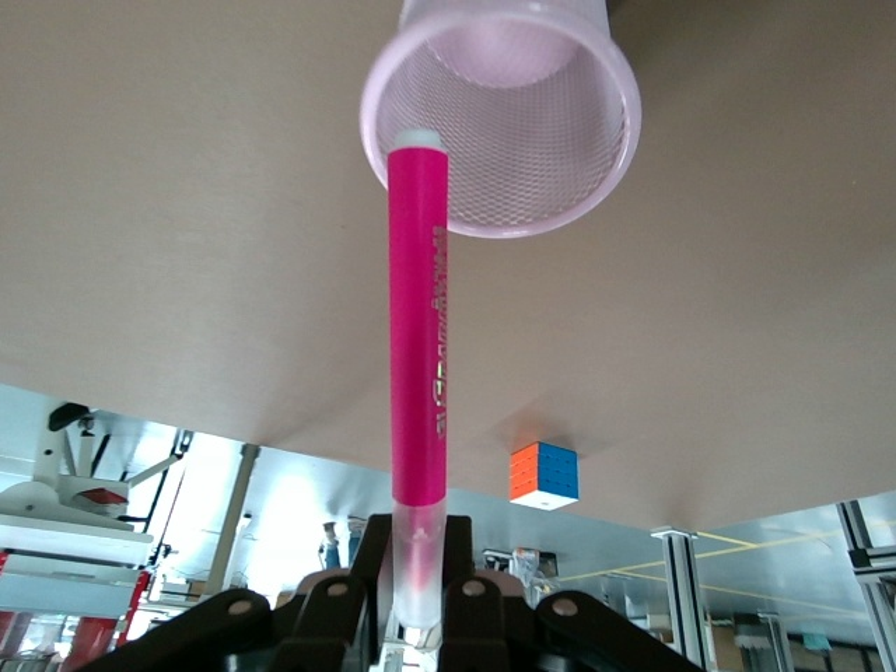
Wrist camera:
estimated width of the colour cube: 8.4 centimeters
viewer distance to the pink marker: 12.9 centimeters
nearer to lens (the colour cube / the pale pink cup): the pale pink cup
